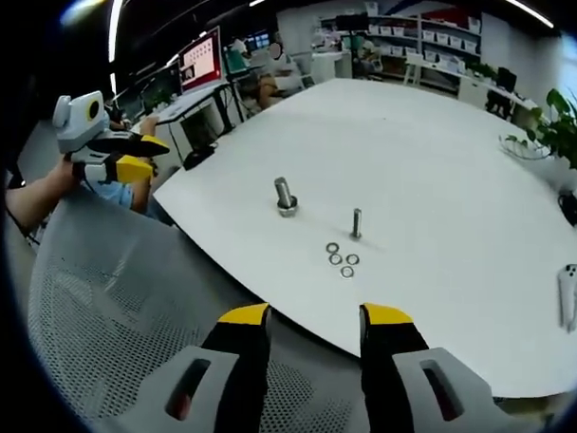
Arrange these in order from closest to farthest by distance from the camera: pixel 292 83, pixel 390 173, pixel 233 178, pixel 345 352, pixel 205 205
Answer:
pixel 345 352 < pixel 390 173 < pixel 205 205 < pixel 233 178 < pixel 292 83

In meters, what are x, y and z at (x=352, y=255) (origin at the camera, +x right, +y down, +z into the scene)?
(0.089, 0.055, 0.267)

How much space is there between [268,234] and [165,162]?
2293 millimetres

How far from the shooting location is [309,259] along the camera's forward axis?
11.01 inches

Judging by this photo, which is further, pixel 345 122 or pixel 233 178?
pixel 345 122

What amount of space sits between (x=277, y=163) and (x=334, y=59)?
3648 mm

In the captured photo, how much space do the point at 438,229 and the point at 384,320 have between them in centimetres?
26.7

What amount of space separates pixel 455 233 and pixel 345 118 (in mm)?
478

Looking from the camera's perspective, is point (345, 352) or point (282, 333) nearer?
point (345, 352)

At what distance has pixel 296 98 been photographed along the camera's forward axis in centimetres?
81.0

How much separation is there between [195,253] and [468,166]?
0.636 meters

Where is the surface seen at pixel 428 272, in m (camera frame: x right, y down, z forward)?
(0.190, 0.077, 0.219)

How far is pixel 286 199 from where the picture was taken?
0.324 meters

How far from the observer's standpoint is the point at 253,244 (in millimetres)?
320

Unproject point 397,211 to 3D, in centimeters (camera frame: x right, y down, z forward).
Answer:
(17.9, -0.9, 29.8)

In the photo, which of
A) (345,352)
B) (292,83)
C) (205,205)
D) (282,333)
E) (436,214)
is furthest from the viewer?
(292,83)

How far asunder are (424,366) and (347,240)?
24.7 centimetres

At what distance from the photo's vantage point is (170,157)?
1.938m

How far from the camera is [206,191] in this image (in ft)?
1.486

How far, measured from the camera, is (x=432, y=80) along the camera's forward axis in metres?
2.863

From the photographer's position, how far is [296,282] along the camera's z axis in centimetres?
26.2

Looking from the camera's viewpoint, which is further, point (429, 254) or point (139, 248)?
point (139, 248)

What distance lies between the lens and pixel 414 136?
1.437 ft
